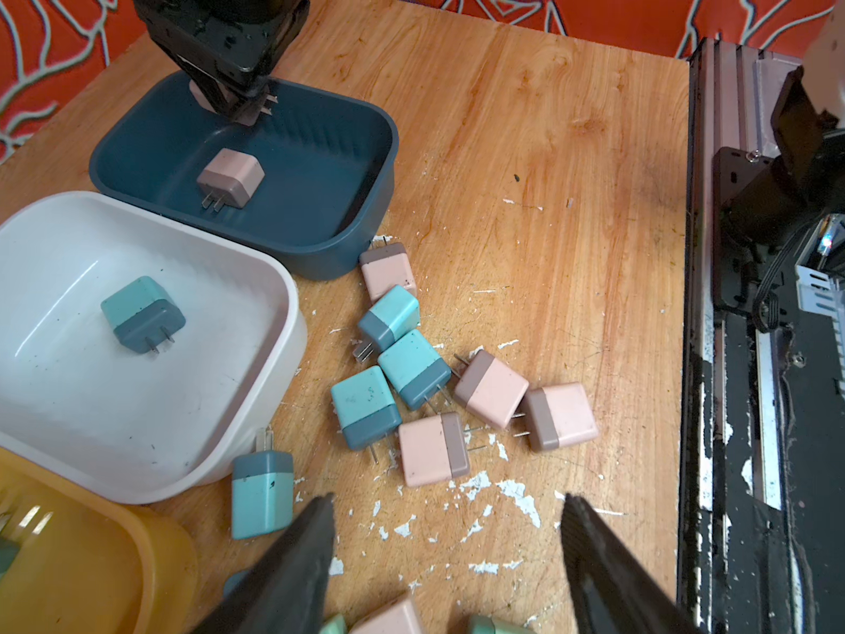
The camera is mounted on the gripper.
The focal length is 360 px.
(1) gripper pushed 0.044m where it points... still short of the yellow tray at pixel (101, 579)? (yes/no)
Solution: yes
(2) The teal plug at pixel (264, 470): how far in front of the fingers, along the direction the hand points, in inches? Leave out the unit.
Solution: 3.9
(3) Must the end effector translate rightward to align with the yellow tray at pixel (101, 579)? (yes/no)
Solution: no
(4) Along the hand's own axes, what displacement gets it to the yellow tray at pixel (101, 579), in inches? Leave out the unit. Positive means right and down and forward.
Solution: -8.8, 6.5, 2.9
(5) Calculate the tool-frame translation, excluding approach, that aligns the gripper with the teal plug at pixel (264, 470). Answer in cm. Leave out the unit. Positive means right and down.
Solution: -11.4, 10.1
